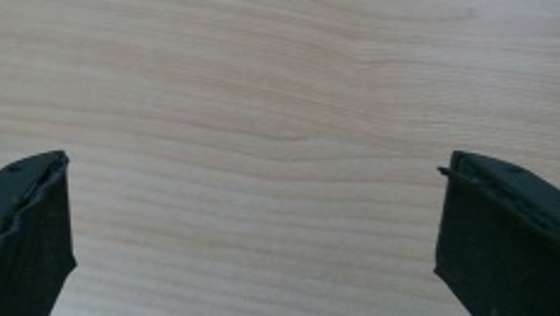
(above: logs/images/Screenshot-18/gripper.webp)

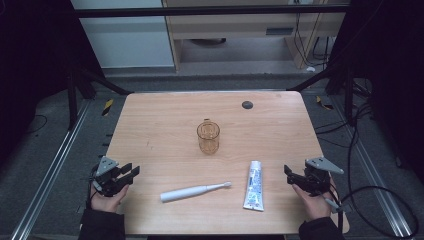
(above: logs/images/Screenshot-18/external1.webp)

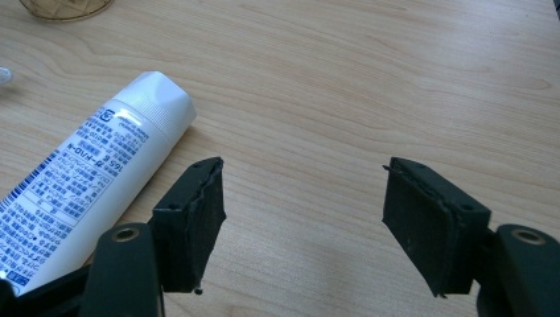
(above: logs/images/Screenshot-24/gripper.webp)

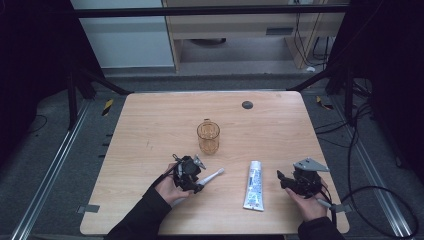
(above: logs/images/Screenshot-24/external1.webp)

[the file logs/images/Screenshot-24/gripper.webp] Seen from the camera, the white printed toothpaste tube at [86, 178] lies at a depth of 12.2 cm.
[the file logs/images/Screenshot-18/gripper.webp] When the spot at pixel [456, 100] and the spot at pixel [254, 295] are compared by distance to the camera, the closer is the spot at pixel [254, 295].
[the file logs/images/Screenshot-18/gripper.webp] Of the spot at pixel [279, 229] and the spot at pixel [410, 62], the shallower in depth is the spot at pixel [279, 229].
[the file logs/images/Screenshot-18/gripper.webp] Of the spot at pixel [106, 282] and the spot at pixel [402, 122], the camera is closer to the spot at pixel [106, 282].
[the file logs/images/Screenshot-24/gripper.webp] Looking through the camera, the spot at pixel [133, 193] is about 13.9 cm away.
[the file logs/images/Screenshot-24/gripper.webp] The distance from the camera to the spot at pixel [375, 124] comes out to 18.5 cm.
